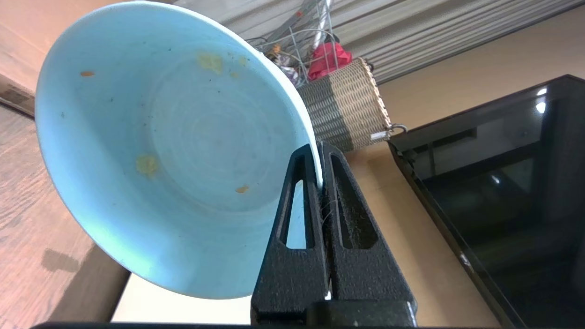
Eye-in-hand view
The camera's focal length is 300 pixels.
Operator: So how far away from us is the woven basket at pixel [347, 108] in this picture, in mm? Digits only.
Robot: 956
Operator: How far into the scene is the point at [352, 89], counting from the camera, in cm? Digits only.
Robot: 93.3
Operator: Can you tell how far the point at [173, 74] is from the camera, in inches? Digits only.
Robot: 5.6
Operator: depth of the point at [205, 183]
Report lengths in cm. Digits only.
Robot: 17.4
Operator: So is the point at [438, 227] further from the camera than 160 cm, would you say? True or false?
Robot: False.
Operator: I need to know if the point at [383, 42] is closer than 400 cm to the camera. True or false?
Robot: True.
